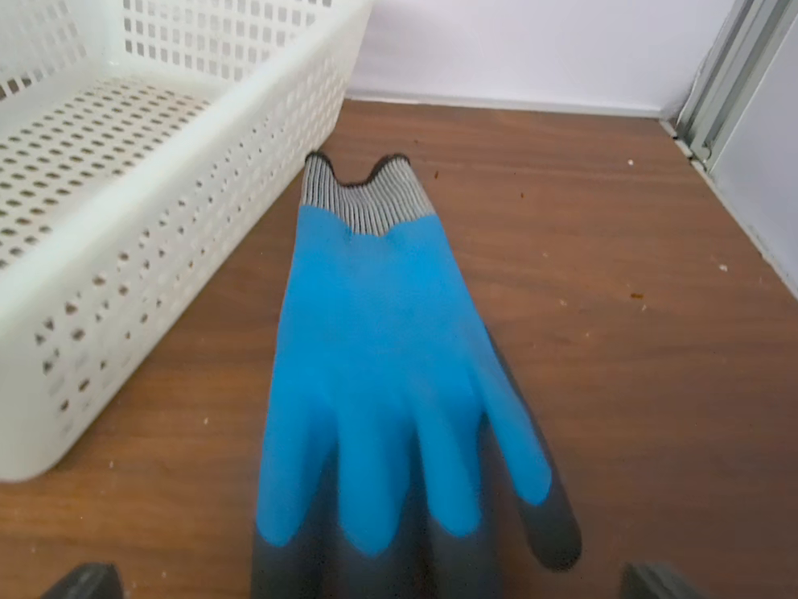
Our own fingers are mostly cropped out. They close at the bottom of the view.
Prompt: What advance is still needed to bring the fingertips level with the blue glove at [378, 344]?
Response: Roughly 12.1 cm

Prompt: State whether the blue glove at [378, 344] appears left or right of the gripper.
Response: Right

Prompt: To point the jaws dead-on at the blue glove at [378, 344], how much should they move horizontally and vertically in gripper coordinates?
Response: Right by 1.7 cm; down by 2.9 cm

